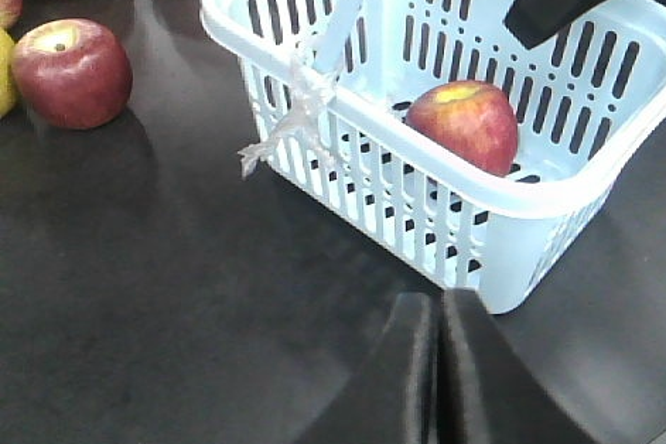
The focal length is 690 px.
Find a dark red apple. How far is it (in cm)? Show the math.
Position in the image: (467, 116)
Opposite edges: (427, 91), (517, 145)
Span in the image = √((517 − 427)² + (145 − 91)²) = 105 px
True span ≈ 7.3 cm
Depth = focal length × true span / span in the image = 690 × 7.3 / 105 = 48.0 cm
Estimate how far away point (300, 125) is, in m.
0.363
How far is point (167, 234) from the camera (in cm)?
47.1
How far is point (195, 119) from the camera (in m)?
0.548
